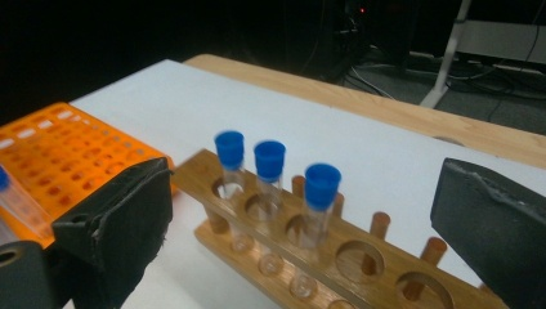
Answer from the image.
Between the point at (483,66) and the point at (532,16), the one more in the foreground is the point at (532,16).
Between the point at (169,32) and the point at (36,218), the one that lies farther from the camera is the point at (169,32).
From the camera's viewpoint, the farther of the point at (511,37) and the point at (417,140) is the point at (511,37).
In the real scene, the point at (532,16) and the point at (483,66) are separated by 1.3 feet, point to point.
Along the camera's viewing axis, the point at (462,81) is 5.5 feet out.
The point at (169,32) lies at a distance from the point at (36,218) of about 4.4 feet.
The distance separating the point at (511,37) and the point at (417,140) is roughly 4.6 feet.
